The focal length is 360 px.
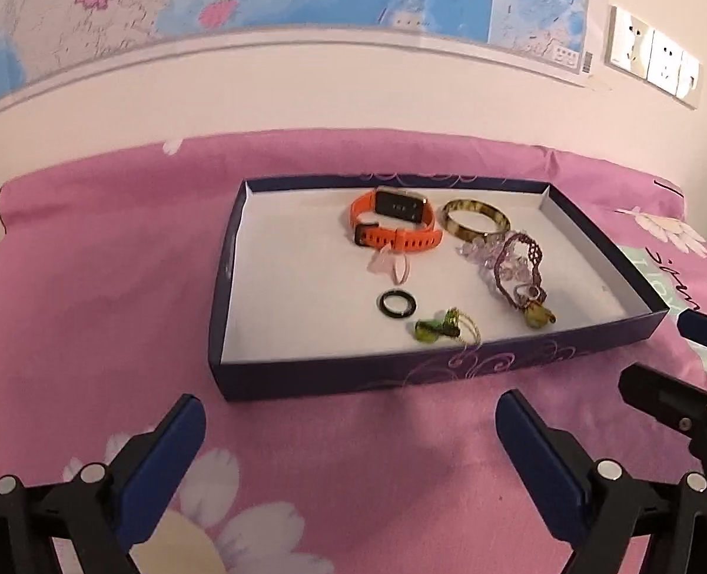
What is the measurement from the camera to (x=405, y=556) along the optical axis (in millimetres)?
114

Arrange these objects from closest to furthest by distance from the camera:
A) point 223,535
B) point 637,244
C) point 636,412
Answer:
1. point 223,535
2. point 636,412
3. point 637,244

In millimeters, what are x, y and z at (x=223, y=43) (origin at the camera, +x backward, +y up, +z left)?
(-284, 244, 128)

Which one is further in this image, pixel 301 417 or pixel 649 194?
pixel 649 194

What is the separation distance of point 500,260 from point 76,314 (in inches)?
12.09

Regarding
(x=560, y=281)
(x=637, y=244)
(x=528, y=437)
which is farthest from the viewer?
(x=637, y=244)

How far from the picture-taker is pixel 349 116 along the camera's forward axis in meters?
0.355

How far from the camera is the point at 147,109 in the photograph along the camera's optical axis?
0.311 meters

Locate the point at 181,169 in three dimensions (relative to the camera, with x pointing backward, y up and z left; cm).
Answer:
(-33.6, 12.5, 18.0)

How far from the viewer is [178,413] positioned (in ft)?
0.304

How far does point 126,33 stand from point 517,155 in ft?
1.513

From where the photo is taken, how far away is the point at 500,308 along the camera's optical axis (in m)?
0.225

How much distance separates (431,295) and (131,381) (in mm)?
190

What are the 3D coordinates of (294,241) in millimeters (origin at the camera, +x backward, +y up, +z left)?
(-268, 35, 44)

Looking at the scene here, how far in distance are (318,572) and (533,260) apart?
0.246 m

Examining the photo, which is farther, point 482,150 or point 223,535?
point 482,150

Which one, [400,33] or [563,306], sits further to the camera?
[400,33]

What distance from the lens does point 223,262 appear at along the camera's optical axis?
0.202 metres

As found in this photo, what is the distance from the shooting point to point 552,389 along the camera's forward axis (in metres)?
0.180

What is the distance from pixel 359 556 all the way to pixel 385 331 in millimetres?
124

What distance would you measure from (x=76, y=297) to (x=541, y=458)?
298 millimetres

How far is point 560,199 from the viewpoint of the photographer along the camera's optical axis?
0.311 m

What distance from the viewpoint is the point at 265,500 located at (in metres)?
0.130
